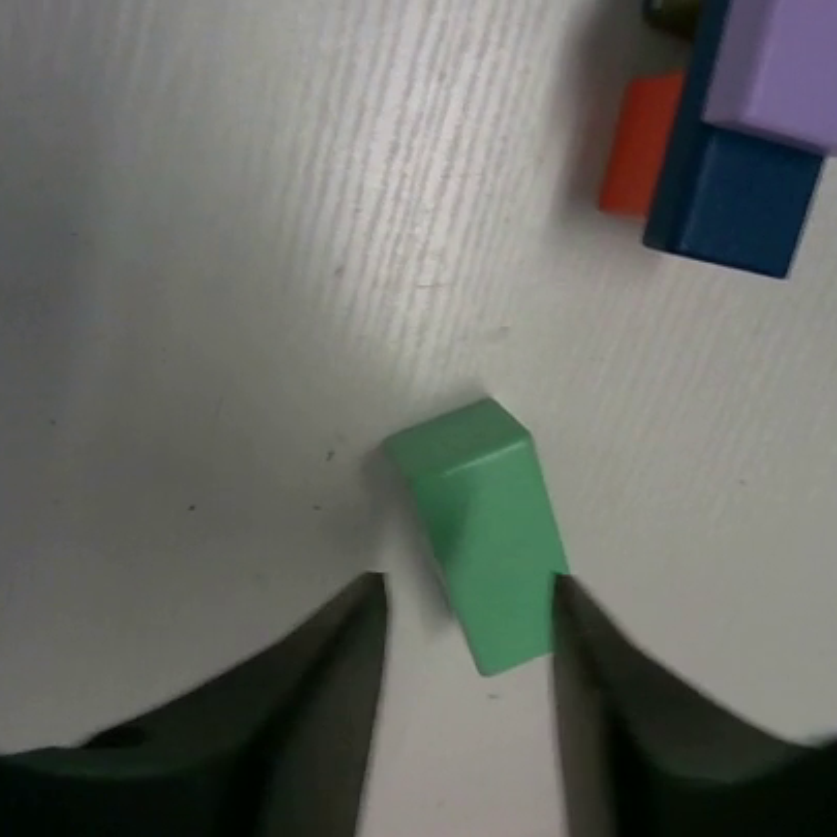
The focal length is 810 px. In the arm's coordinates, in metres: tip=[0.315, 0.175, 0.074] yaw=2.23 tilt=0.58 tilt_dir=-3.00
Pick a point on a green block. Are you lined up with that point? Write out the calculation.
Green block: at (470, 466)
Spot straight below the gripper: (423, 520)
Offset right in the image ~ 0.011 m
Offset up in the image ~ 0.012 m
Image right, in the arm's axes = (cos(yaw), sin(yaw)) = (cos(2.23), sin(2.23)) = (-0.612, 0.790)
Image up, in the arm's axes = (-sin(yaw), cos(yaw)) = (-0.790, -0.612)
Move = offset right * image right + offset up * image up = 0.011 * (-0.612, 0.790) + 0.012 * (-0.790, -0.612) = (-0.016, 0.001) m
Target = tip + move = (0.315, 0.175) + (-0.016, 0.001) = (0.299, 0.176) m
Distance to move = sqrt((-0.016)**2 + 0.001**2) = 0.016 m
Lined up (within 0.02 m)? 0.016 < 0.02, so yes
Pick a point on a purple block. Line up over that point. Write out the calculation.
Purple block: at (804, 69)
Spot straight below the gripper: (423, 520)
Offset right in the image ~ 0.061 m
Offset up in the image ~ 0.089 m
Image right, in the arm's axes = (cos(yaw), sin(yaw)) = (cos(2.23), sin(2.23)) = (-0.612, 0.790)
Image up, in the arm's axes = (-sin(yaw), cos(yaw)) = (-0.790, -0.612)
Move = offset right * image right + offset up * image up = 0.061 * (-0.612, 0.790) + 0.089 * (-0.790, -0.612) = (-0.108, -0.006) m
Target = tip + move = (0.315, 0.175) + (-0.108, -0.006) = (0.207, 0.169) m
Distance to move = sqrt((-0.108)**2 + (-0.006)**2) = 0.108 m
Lined up already (within 0.02 m)? 0.108 >= 0.02, so no
